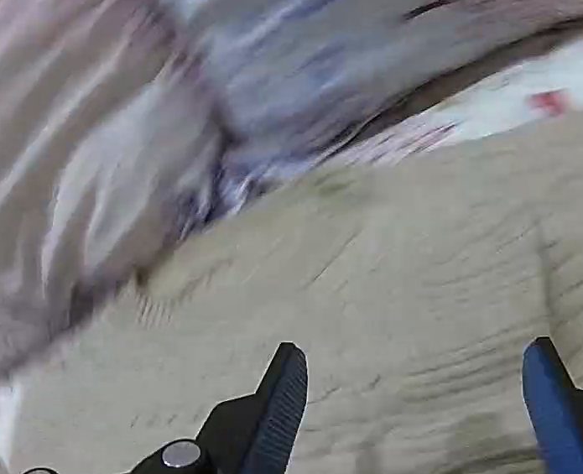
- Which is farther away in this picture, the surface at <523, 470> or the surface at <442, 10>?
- It's the surface at <442, 10>.
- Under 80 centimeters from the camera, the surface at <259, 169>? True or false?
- true
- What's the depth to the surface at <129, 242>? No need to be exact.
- Approximately 35 centimeters.
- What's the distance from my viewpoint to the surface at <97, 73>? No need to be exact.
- Estimated at 33 centimeters.
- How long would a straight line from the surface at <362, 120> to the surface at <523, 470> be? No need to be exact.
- Around 24 centimeters, point to point.
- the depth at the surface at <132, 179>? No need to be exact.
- About 34 centimeters.
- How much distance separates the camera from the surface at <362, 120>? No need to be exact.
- Somewhere near 32 centimeters.
